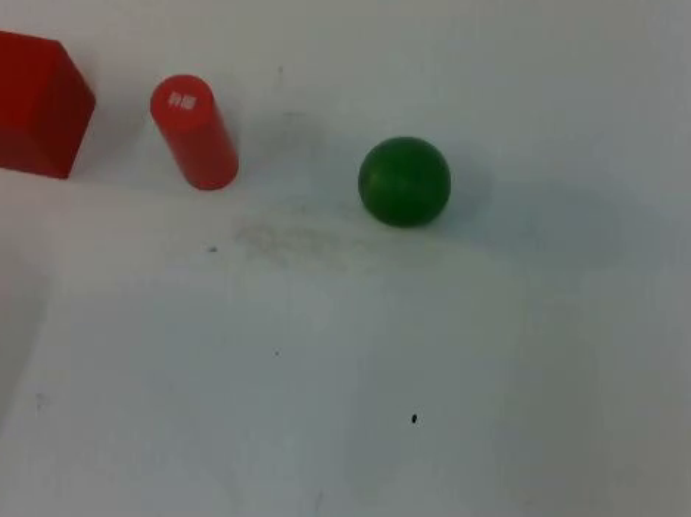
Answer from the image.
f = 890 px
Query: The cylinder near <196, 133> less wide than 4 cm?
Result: yes
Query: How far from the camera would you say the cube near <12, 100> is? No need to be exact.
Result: 42 cm
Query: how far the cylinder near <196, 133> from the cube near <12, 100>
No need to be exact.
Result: 9 cm
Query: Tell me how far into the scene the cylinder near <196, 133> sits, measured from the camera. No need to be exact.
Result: 40 cm
